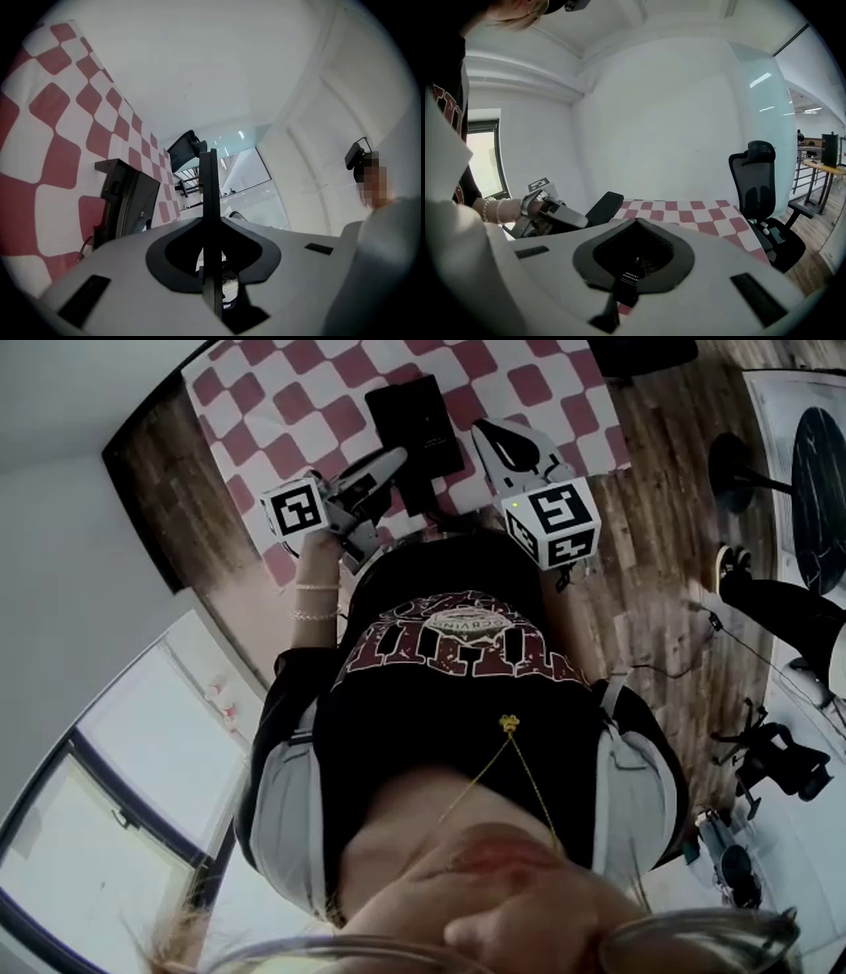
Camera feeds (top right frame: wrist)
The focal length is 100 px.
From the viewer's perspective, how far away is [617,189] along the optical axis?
1342mm

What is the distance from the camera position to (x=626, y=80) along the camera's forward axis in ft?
3.132

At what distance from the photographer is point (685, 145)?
0.945 meters

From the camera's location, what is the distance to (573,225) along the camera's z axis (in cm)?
12.8

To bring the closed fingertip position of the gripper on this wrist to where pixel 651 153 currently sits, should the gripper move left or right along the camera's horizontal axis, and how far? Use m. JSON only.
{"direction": "right", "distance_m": 0.157}

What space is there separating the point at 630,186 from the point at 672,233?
1211mm

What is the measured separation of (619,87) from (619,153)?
0.816 meters

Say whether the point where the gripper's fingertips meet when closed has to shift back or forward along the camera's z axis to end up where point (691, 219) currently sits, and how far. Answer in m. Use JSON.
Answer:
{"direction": "forward", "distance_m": 0.270}

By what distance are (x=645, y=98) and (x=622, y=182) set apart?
1046 mm

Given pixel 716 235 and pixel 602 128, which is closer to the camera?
pixel 716 235

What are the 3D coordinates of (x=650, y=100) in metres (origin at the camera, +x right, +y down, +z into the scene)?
(0.139, -0.720, 0.941)

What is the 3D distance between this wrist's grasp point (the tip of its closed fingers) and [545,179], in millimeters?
230

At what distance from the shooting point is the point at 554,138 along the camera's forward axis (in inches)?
43.55

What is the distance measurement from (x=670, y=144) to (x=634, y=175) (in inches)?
21.72

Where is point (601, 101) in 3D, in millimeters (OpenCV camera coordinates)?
(-475, -873, 1118)

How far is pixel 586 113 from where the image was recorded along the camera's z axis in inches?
48.44

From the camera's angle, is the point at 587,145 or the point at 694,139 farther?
the point at 587,145

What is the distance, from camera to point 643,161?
112.6 cm

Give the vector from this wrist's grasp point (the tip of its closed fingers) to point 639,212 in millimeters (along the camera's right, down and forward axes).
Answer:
(17, 183, 394)

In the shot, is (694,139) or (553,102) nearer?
(694,139)

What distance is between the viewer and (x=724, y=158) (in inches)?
32.96

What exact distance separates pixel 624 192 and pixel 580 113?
1.336 metres

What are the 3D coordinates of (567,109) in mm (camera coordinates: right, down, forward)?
(-1111, -935, 1254)

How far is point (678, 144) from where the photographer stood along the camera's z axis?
96.6cm

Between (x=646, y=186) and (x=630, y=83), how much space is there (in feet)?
4.097

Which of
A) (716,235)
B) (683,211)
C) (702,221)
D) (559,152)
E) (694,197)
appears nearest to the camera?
(716,235)

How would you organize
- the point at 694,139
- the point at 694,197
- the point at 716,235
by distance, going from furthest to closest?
the point at 694,197
the point at 694,139
the point at 716,235
